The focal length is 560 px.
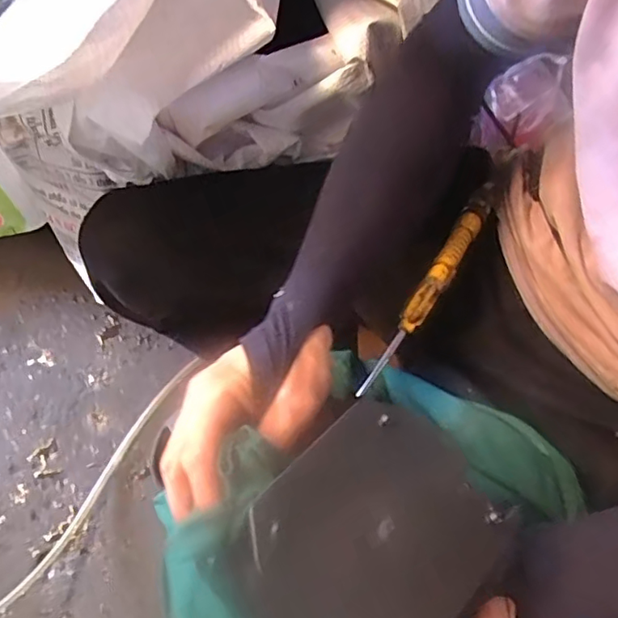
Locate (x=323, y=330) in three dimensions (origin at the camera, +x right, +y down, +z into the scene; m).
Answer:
(0.009, 0.013, 0.344)

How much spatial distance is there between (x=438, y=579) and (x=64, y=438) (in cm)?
63.1

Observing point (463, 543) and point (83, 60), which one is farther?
point (463, 543)

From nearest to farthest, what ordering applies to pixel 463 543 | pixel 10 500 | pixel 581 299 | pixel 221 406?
pixel 221 406 → pixel 463 543 → pixel 581 299 → pixel 10 500

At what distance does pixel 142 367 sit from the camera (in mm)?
853

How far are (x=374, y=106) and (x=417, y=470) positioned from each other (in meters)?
0.279

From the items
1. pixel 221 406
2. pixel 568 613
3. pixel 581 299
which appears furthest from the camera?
pixel 581 299

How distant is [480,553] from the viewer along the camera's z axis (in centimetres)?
39.2

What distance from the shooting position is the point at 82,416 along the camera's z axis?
831 mm

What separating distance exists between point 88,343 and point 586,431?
2.253 feet

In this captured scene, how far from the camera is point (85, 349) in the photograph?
848mm

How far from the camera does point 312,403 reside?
0.319m

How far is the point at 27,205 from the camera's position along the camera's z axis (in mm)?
581

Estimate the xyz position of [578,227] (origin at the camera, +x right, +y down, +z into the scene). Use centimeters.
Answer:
(20.5, -6.2, 42.8)

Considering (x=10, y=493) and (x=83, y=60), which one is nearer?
(x=83, y=60)

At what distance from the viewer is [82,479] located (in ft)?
2.697

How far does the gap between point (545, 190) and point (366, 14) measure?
0.663ft

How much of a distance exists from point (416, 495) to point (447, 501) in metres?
0.023

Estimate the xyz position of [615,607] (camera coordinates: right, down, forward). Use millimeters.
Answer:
(184, 179, 335)

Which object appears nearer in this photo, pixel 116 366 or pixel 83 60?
pixel 83 60

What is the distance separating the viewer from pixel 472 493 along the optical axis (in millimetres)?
417

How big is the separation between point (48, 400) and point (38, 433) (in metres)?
0.051

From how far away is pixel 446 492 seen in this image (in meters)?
0.424
